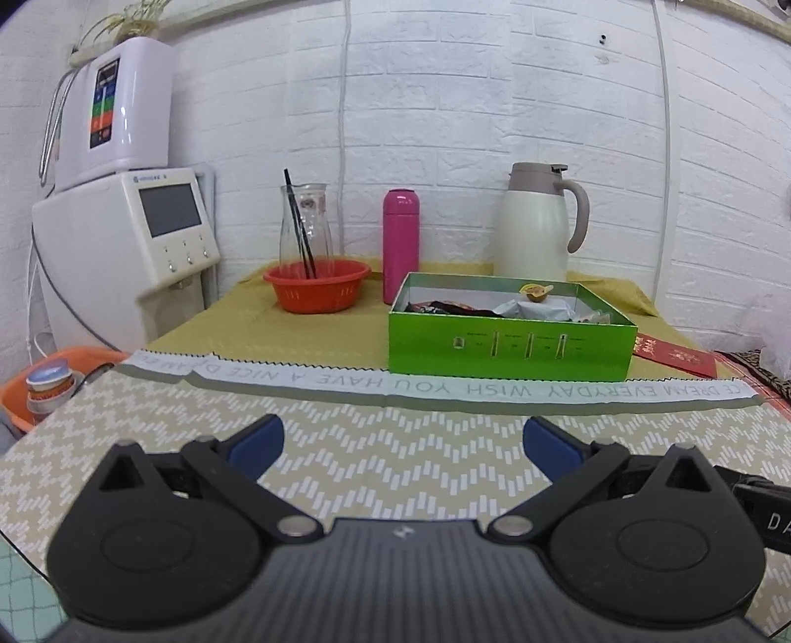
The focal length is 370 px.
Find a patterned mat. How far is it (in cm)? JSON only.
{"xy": [396, 445], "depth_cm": 27.8}
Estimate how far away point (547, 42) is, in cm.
51.0
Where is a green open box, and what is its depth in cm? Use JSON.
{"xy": [509, 344], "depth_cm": 36.5}
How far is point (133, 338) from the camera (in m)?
0.545
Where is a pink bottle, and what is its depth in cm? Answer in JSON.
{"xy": [401, 245], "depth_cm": 59.5}
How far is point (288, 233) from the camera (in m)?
0.547
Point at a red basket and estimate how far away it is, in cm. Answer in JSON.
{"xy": [317, 285], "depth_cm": 52.6}
